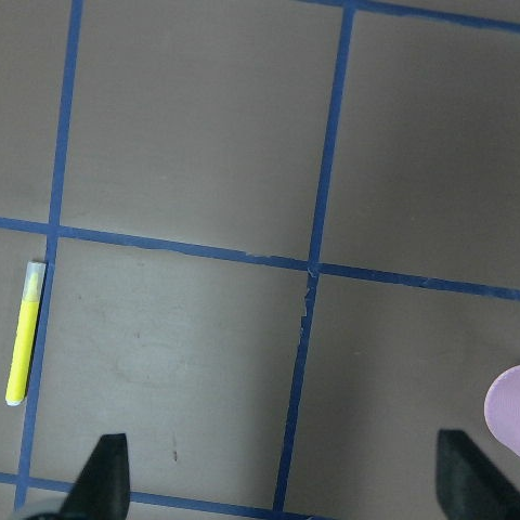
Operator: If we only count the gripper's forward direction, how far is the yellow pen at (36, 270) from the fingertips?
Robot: Along where the gripper points, the separation between its tips and the yellow pen is 0.280 meters.
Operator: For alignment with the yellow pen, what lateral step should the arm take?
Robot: Measured sideways from the fingers, the position of the yellow pen is 0.190 meters left.
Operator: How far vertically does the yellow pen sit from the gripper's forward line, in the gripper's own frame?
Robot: The vertical component of the yellow pen's offset from the gripper axis, in the wrist image, is 0.021 meters up.
